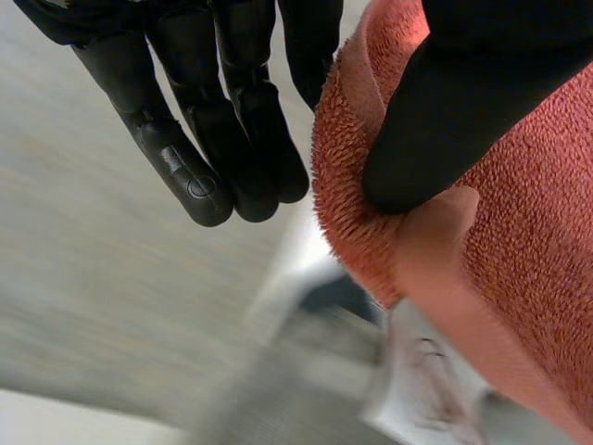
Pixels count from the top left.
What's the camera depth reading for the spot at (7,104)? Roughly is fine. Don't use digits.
forty-six centimetres
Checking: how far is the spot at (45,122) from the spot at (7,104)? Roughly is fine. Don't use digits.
four centimetres
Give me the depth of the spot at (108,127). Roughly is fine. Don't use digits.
fifty-one centimetres
